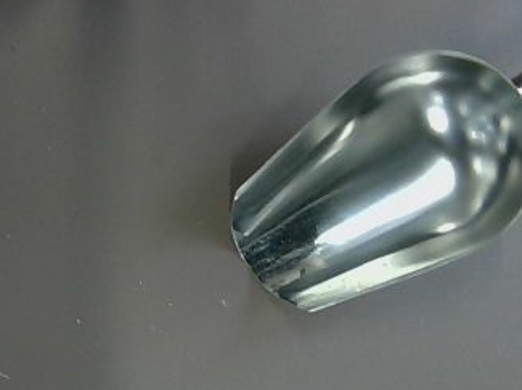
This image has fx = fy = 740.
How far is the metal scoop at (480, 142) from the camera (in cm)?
34.8
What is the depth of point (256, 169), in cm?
37.9
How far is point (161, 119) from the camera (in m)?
0.380
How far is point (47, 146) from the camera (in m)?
0.380
